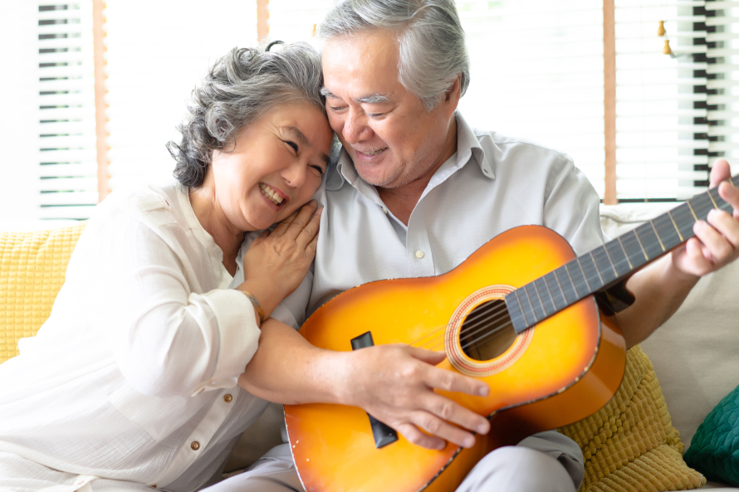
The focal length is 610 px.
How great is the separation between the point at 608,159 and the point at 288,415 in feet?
6.94

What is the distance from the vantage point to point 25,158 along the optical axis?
3019 millimetres

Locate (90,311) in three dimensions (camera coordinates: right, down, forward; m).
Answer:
(-0.59, 0.14, 1.26)

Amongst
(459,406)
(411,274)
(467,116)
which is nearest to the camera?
(459,406)

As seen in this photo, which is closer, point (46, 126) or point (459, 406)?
point (459, 406)

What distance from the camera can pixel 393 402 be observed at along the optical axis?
41.3 inches

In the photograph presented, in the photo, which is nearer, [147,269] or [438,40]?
[147,269]

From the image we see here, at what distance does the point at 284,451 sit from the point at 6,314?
86cm

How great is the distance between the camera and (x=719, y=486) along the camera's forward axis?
4.57ft

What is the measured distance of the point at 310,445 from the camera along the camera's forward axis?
45.3 inches

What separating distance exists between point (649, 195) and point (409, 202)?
1.72 meters

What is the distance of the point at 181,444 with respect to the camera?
1.29 meters

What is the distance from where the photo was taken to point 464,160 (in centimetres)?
146

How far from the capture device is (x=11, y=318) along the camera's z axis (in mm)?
1603

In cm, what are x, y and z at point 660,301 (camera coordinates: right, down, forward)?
(54, 10, 115)

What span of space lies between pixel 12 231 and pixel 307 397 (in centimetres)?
112

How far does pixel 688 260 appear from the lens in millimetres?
1008

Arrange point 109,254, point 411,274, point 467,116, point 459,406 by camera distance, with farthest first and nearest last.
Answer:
point 467,116 > point 411,274 > point 109,254 > point 459,406

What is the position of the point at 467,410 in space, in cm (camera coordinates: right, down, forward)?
(16, 27, 100)

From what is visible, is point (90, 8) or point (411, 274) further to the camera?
point (90, 8)

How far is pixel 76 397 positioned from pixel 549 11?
251cm

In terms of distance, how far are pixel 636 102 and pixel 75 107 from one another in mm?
2731

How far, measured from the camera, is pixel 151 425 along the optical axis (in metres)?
1.24
